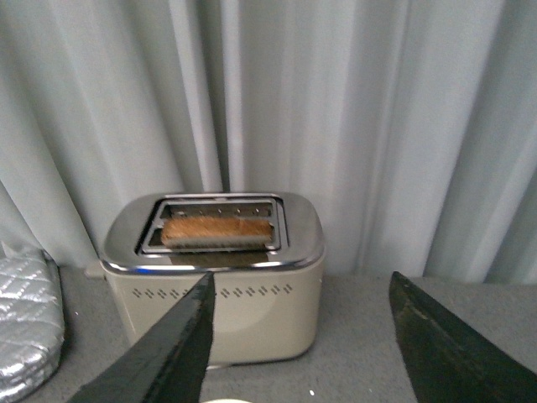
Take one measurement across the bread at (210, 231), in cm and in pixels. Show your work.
Actual span ≈ 10.2 cm
Endpoints: (162, 232), (271, 231)
Span in the image = √((271 - 162)² + (232 - 231)²) = 109 px
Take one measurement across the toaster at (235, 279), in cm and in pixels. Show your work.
Actual span ≈ 23.2 cm
Endpoints: (106, 279), (321, 279)
Span in the image = 321 - 106 = 215 px
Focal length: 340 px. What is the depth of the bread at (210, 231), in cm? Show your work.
Distance = focal length × actual span / span in the image = 340 × 10.2 / 109 = 31.8 cm
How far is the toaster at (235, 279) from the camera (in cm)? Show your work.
Distance = focal length × actual span / span in the image = 340 × 23.2 / 215 = 36.7 cm
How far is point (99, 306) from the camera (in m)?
0.525
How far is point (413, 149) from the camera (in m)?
0.484
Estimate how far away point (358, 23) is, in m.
0.397
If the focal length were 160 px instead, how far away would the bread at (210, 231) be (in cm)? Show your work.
Distance = focal length × actual span / span in the image = 160 × 10.2 / 109 = 15.0 cm
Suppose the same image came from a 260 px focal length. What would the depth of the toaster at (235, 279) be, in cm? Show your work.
Distance = focal length × actual span / span in the image = 260 × 23.2 / 215 = 28.1 cm
